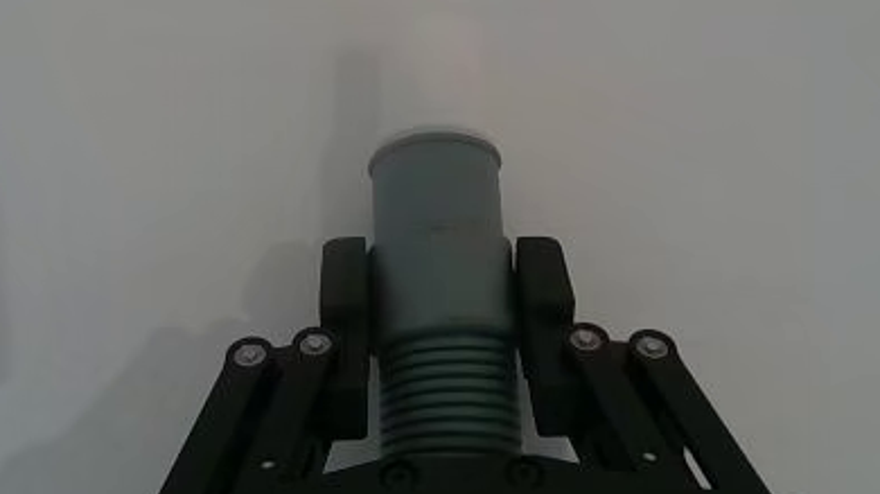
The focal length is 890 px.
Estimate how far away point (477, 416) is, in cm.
14.1
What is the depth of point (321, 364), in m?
0.14
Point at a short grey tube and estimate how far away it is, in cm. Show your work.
Position in the image: (441, 244)
Opposite edges: (377, 296), (508, 290)
Span in pixels = sqrt((508 - 377)^2 + (296 - 290)^2) = 131 px
Physical span: about 2.3 cm
Depth = focal length * physical span / span in pixels = 890 * 2.3 / 131 = 15.6 cm
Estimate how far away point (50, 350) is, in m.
0.18
